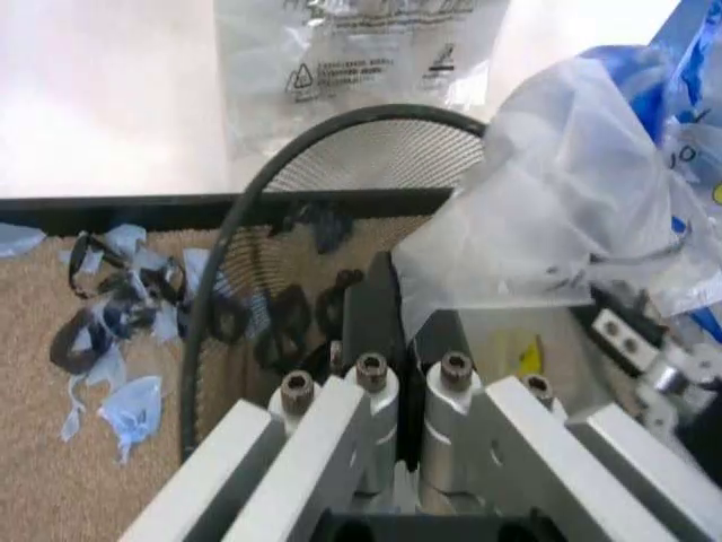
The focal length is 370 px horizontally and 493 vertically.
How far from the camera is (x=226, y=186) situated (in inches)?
19.62

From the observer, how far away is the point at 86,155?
40.3 cm

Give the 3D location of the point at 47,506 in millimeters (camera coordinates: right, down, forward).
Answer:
(-304, 171, 360)

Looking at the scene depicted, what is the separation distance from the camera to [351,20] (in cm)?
32.6

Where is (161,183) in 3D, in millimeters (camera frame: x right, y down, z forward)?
(-245, -85, 459)

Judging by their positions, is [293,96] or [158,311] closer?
[293,96]

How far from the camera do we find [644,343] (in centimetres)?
17.2

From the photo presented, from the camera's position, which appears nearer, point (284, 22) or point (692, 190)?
point (284, 22)

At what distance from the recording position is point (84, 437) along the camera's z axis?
1.281 ft

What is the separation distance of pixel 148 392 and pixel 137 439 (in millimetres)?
40

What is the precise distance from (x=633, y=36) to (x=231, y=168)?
596mm

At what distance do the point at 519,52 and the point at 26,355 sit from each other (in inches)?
26.07

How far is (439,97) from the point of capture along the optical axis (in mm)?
444

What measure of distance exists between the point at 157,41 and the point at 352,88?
0.189 metres

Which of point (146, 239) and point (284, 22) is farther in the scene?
point (146, 239)

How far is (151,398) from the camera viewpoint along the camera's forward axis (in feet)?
1.382

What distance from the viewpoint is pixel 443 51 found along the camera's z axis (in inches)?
16.27
